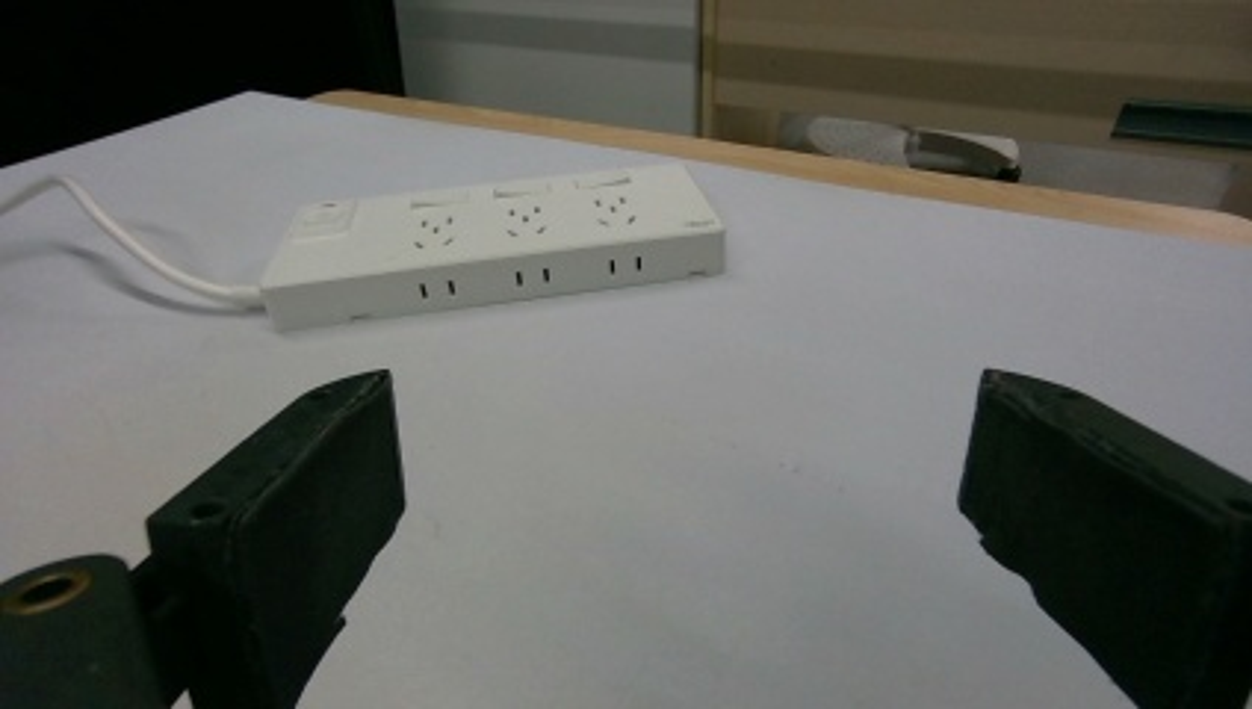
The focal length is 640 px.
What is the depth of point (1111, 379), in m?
0.240
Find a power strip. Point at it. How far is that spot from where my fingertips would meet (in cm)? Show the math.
Where the fingertips would meet: at (675, 391), depth ≈ 11.2 cm
Power strip: at (423, 252), depth ≈ 29.7 cm
Ahead = object depth − fingertip depth = 29.7 − 11.2 = 18.5 cm
Right of the fingertips ≈ -10.2 cm
Down from the fingertips ≈ -5.3 cm
Distance = √(ahead² + right² + down²) = √(18.5² + (-10.2)² + (-5.3)²) = 21.8 cm
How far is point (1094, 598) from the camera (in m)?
0.073
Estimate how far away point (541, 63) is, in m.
1.605
